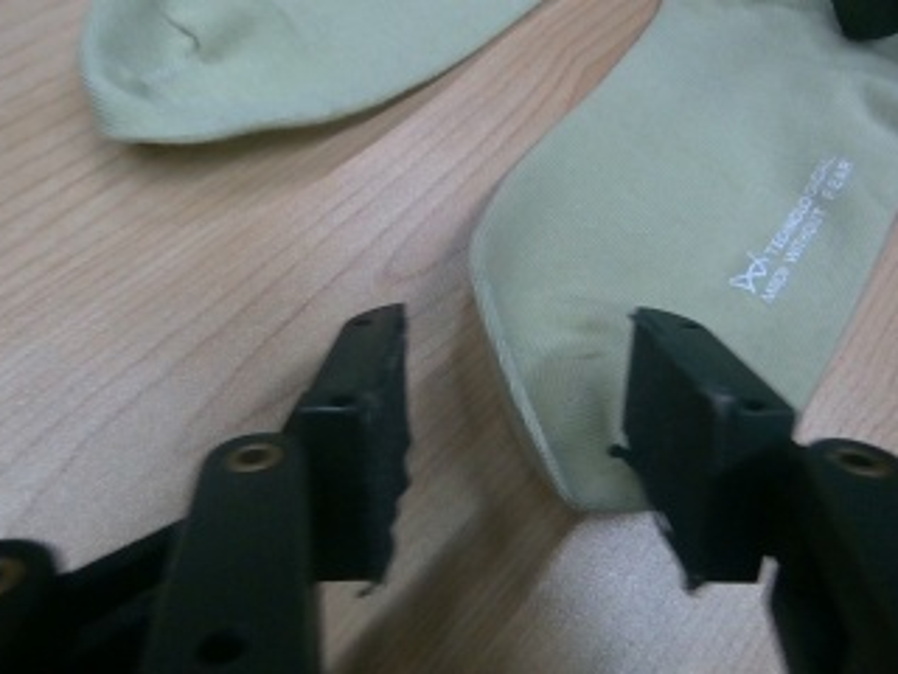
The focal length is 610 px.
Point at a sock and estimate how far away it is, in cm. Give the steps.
Pixel: (700, 203)
Opposite edges: (573, 112), (834, 347)
Size in pixels = √((834 − 573)² + (347 − 112)²) = 351 px
Actual size ≈ 7.9 cm
Distance from the camera = focal length × actual size / size in pixels = 610 × 7.9 / 351 = 13.7 cm
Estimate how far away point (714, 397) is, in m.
0.072
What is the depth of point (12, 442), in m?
0.100
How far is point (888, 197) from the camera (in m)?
0.140
